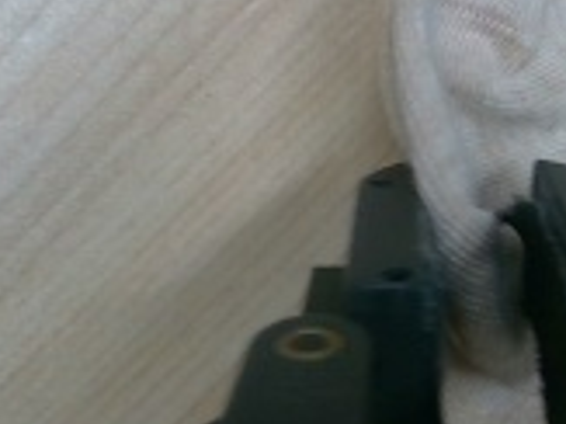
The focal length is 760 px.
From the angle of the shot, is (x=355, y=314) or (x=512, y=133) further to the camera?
(x=512, y=133)

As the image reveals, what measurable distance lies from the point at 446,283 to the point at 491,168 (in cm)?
1.6

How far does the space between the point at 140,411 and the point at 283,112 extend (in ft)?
0.15

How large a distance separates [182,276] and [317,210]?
0.81 inches

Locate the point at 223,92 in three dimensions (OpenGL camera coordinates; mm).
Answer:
(-8, 17, -109)

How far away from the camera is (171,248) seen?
10.7 cm

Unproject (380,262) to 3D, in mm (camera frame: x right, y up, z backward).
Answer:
(10, -5, -77)

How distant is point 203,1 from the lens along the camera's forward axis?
0.357ft

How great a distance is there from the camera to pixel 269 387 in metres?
0.07

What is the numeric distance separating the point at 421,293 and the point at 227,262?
0.04 meters

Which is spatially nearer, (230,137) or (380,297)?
(380,297)

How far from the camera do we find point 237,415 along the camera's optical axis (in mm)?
63

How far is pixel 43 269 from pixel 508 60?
0.219ft

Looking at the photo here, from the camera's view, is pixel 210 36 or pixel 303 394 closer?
pixel 303 394

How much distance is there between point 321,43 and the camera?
11.0 centimetres

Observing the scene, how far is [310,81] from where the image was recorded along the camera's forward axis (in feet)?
0.36

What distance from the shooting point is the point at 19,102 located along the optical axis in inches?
4.22

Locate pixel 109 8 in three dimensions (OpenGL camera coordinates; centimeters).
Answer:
(-2.3, 2.7, -10.8)

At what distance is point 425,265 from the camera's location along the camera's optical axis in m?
0.08

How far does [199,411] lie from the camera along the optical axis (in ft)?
0.35

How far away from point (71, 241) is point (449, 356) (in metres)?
0.05
